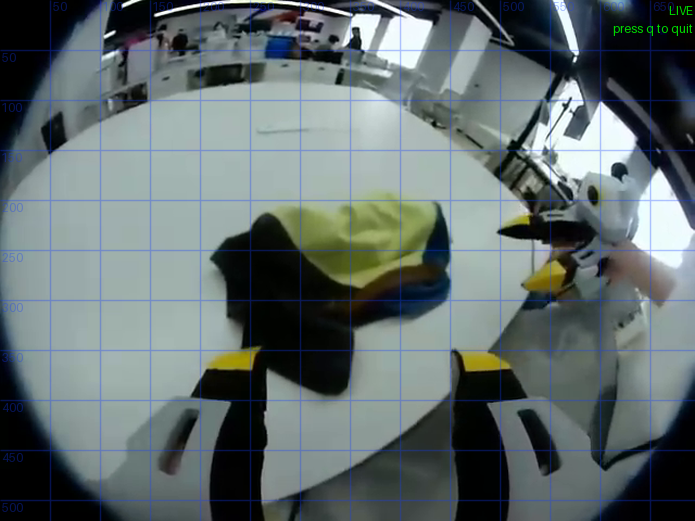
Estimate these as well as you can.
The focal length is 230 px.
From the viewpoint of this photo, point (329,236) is 8.7 in away.
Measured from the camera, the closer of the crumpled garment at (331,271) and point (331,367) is point (331,367).
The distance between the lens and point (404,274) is 9.8 in.
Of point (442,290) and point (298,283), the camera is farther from point (442,290).
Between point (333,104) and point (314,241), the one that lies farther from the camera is point (333,104).
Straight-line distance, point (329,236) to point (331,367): 4.8 in.
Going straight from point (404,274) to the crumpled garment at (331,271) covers 3.1 in.
